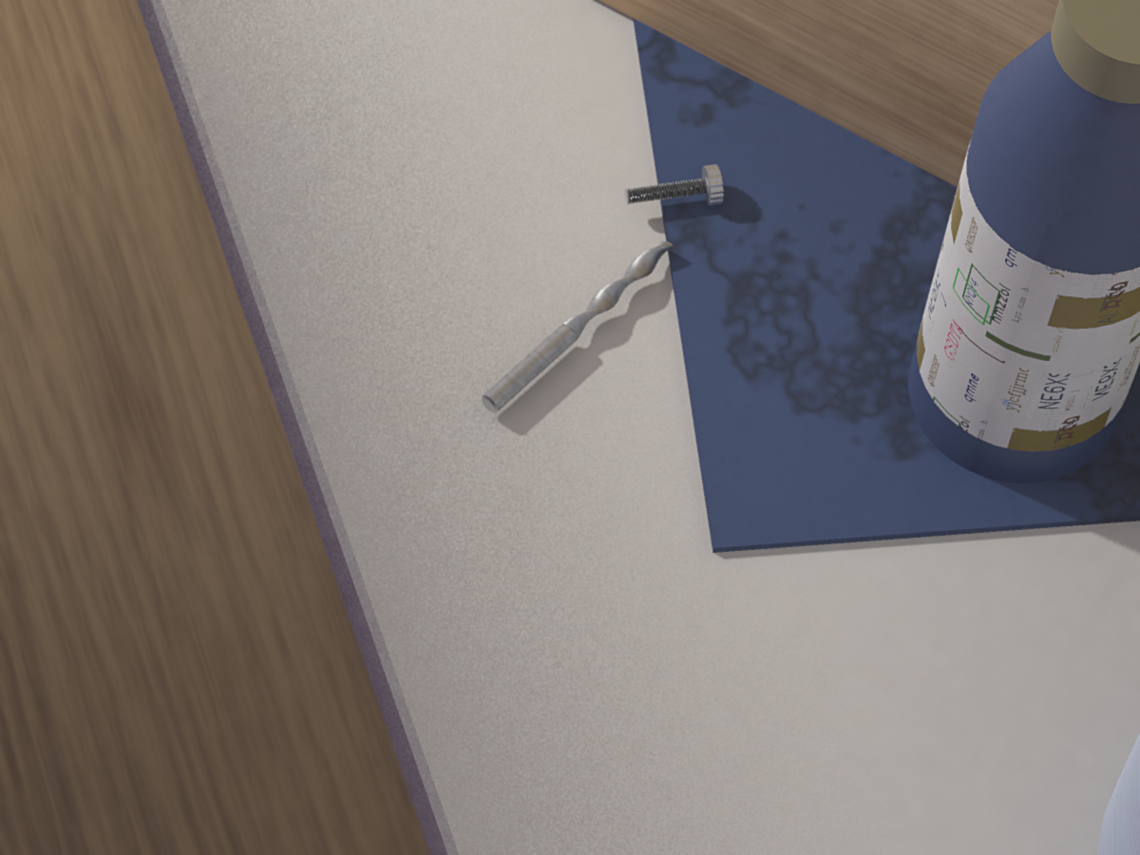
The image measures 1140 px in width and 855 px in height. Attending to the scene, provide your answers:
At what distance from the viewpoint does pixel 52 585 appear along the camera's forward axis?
159.0 cm

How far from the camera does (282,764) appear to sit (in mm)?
1552

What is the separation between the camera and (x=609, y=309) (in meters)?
0.812

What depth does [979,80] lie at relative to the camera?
2.631 ft

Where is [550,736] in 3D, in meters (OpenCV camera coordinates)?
(-0.004, 0.068, 0.762)

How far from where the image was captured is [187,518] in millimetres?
1612

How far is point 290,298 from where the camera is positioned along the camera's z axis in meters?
0.815

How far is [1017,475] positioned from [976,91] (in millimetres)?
90

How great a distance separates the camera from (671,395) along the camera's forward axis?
80.8cm

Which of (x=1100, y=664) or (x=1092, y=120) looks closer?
(x=1092, y=120)

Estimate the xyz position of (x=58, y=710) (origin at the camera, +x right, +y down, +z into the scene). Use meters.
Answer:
(-0.229, 0.127, 1.559)

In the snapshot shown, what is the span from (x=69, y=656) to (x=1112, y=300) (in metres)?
0.917

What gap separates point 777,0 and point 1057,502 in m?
0.136

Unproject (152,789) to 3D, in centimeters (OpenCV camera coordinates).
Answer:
(-18.5, 16.1, 154.3)

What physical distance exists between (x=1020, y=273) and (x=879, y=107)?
4.49 inches

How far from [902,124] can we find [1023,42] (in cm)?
5.6

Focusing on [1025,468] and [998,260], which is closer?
[998,260]

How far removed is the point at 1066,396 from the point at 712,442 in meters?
0.085

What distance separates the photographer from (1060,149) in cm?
69.9

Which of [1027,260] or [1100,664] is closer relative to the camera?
[1027,260]

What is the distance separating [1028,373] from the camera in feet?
2.484
